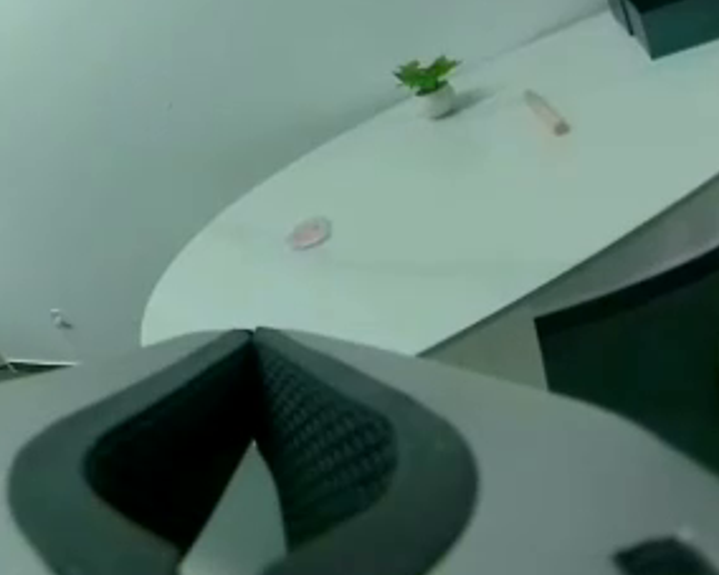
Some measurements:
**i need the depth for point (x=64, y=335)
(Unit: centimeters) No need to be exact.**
It's 160 cm away.

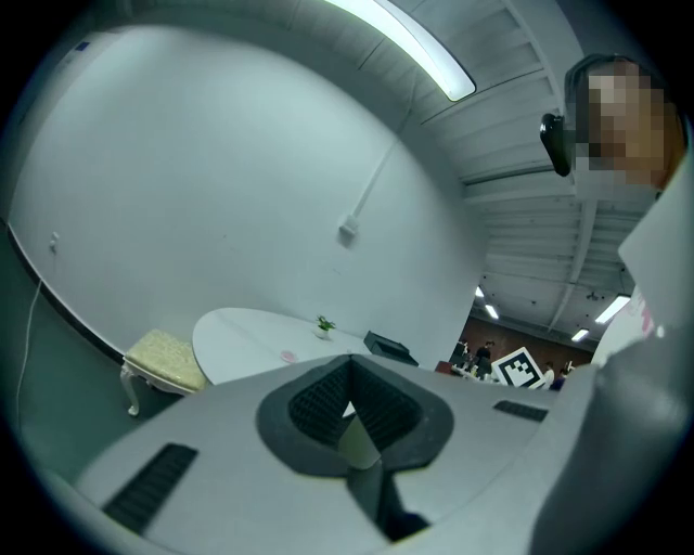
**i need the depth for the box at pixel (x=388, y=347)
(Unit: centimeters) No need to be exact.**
It's 85 cm away.

